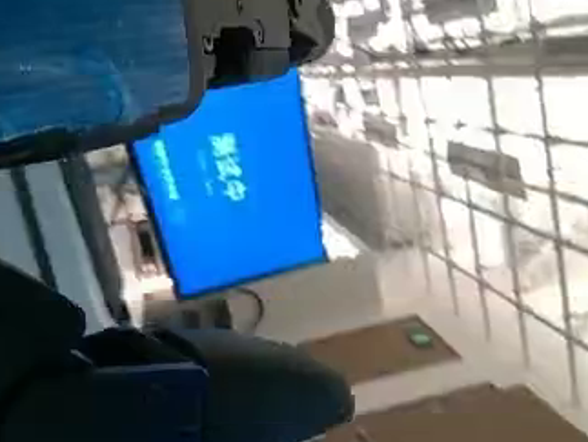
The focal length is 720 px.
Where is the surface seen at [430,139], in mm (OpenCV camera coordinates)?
(864, -522, 4761)

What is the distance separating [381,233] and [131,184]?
3965mm

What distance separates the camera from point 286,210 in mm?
1492

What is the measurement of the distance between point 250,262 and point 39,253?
1.569 ft

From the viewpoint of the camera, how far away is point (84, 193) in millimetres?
1285

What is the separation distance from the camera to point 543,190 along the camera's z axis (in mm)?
3988

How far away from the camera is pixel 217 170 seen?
4.592 feet

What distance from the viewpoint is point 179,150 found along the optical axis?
4.440 feet

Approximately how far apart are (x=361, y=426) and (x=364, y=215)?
205.1 centimetres

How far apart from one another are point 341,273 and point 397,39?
1.562 metres

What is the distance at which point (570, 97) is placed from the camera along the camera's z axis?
364.5cm

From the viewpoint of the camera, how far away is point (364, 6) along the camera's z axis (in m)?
4.850

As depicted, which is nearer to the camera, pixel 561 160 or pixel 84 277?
pixel 84 277

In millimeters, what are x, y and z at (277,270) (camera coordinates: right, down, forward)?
(-38, 108, 1557)

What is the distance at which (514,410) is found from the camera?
358.3cm

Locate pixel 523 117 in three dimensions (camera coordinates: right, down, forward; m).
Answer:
(1.213, -0.550, 4.013)

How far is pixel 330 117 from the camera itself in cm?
528.6

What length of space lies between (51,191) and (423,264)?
13.692 ft

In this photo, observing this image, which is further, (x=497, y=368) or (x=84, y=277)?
(x=497, y=368)

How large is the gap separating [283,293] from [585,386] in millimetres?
1877
